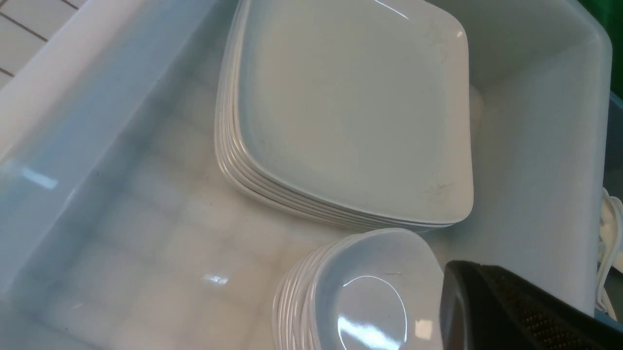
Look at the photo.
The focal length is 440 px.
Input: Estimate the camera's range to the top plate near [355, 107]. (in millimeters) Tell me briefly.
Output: About 410 mm from the camera.
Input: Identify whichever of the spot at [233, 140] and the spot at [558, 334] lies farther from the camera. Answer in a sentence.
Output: It would be the spot at [233, 140].
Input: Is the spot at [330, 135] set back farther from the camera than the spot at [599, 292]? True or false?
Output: false
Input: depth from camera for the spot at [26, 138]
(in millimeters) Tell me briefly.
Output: 203 mm from the camera.
